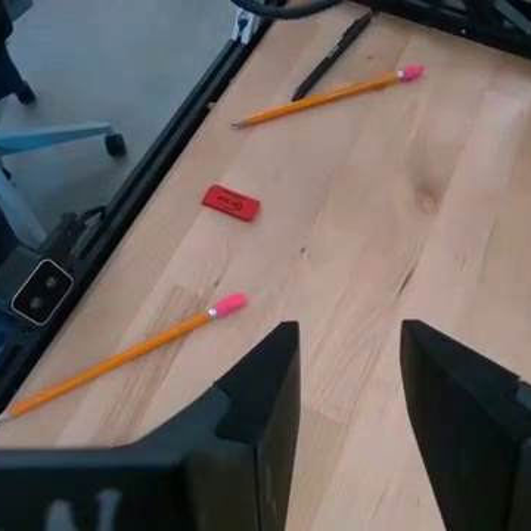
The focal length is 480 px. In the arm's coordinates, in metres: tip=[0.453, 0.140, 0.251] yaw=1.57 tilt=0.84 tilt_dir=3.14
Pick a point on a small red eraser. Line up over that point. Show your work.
Small red eraser: at (224, 199)
Going straight down, the gripper lands at: (326, 456)
Offset right in the picture ≈ -0.086 m
Offset up in the picture ≈ 0.209 m
Picture right, in the arm's axes = (cos(yaw), sin(yaw)) = (cos(1.57), sin(1.57)) = (0.001, 1.000)
Picture up, in the arm's axes = (-sin(yaw), cos(yaw)) = (-1.000, 0.001)
Move = offset right × picture right + offset up × picture up = -0.086 × (0.001, 1.000) + 0.209 × (-1.000, 0.001) = (-0.209, -0.086) m
Goal = tip + move = (0.453, 0.140) + (-0.209, -0.086) = (0.244, 0.054) m
Length of the move = √((-0.209)² + (-0.086)²) = 0.226 m
Lined up before the move (within 0.02 m)? 0.226 ≥ 0.02, so no
